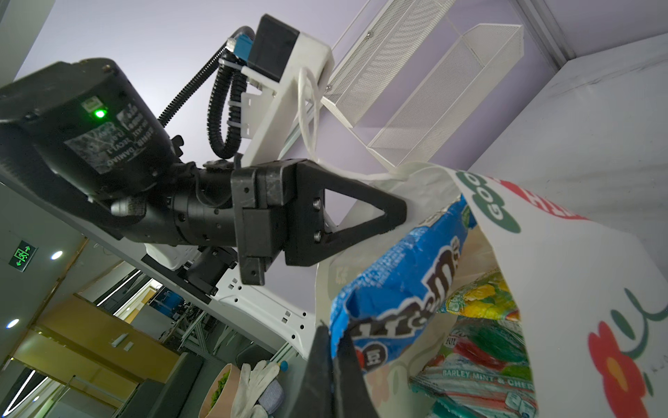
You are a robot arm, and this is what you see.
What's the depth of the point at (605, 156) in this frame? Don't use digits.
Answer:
Thirty-six centimetres.
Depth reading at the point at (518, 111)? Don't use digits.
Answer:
Sixty-one centimetres.
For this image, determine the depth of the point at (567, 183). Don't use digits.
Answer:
Thirty-eight centimetres.
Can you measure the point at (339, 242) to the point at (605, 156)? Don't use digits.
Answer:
Forty-seven centimetres.
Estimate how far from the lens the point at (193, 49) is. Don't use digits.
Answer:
Fifty-three centimetres.
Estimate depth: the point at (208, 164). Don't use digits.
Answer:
Sixteen centimetres.
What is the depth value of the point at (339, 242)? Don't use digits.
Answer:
Sixteen centimetres.
